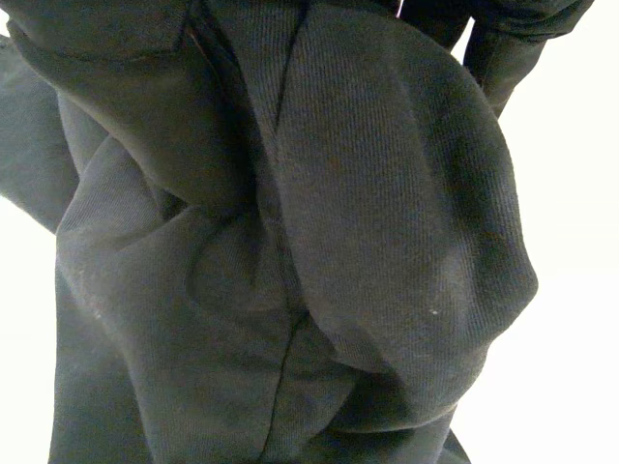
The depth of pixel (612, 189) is 21.4 inches.
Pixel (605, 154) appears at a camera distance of 21.2 inches.
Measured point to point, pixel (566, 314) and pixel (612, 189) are 7.7 inches apart.
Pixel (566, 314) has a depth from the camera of 22.6 inches.
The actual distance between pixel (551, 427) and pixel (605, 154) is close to 15.6 inches.
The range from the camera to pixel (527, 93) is 22.7 inches.
